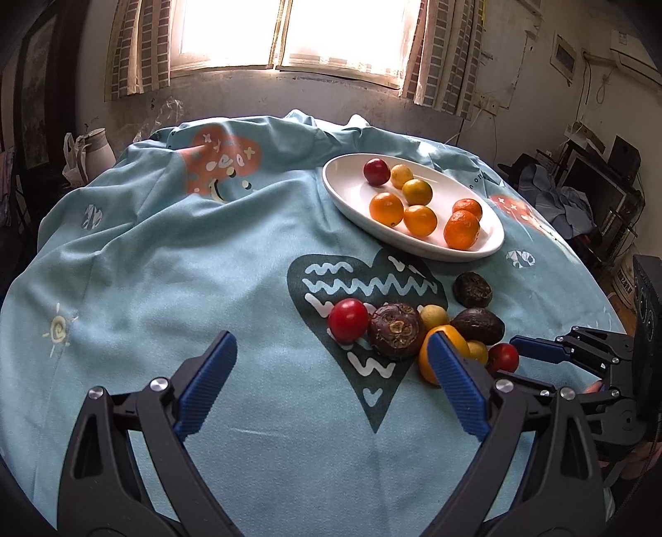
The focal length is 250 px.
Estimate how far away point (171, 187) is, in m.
0.240
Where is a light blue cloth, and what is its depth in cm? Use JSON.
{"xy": [141, 269], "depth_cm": 18.0}
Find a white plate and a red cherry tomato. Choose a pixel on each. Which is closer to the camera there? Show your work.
White plate: at (346, 183), depth ~ 33.8 cm
Red cherry tomato: at (348, 317), depth ~ 16.6 cm
Compare the depths: 16.6 < 33.8
Closer to the camera: red cherry tomato
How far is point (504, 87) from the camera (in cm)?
84.0
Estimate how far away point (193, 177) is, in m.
0.275
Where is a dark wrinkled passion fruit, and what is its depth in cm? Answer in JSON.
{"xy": [396, 331], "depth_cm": 16.7}
